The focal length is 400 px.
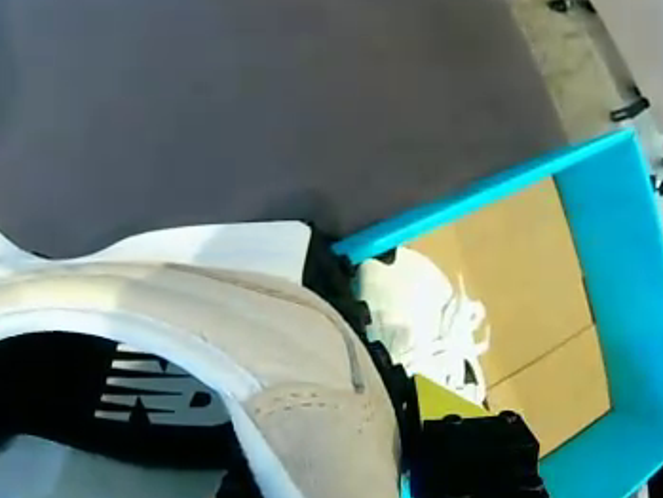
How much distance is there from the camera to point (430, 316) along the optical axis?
31.5 cm

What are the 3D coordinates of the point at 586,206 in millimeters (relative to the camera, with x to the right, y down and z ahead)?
(260, -42, 350)

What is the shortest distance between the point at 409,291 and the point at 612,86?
5.029ft

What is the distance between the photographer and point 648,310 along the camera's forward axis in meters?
0.303

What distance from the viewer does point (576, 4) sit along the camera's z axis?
115.8cm

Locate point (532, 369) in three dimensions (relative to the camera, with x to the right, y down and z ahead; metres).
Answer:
(0.226, 0.142, 0.402)

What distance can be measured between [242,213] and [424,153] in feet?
0.610

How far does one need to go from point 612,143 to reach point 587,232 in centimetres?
14.3

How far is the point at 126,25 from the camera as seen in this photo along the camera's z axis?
1.117ft

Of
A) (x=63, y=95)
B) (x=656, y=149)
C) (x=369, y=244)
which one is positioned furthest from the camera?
(x=656, y=149)

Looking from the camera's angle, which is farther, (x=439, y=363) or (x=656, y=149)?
(x=656, y=149)

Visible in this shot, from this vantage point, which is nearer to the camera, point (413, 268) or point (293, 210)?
point (413, 268)

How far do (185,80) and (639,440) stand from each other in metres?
0.650

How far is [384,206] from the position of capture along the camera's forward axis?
0.378 meters

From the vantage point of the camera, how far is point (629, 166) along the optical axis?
0.878ft

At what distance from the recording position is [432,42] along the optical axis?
0.372 meters

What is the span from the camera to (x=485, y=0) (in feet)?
1.228

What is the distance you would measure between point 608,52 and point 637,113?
0.312 m

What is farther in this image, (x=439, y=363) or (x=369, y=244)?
(x=439, y=363)

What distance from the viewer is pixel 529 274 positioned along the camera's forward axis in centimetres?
39.1

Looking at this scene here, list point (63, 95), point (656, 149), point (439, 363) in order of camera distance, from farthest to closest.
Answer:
1. point (656, 149)
2. point (63, 95)
3. point (439, 363)

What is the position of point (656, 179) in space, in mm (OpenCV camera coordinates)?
(1315, -273, 1221)

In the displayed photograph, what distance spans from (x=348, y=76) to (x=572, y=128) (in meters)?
1.214
